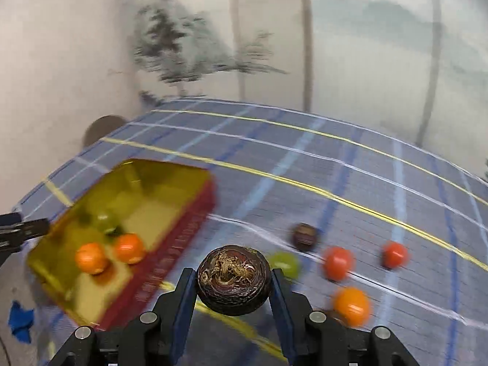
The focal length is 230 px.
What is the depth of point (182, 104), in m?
0.702
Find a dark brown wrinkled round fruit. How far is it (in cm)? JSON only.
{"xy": [234, 280], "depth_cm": 10.0}
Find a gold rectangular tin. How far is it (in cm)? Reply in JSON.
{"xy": [175, 181], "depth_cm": 32.9}
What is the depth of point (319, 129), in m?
0.463
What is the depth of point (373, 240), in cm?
23.6
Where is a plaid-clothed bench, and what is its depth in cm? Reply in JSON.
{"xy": [398, 195], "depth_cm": 28.7}
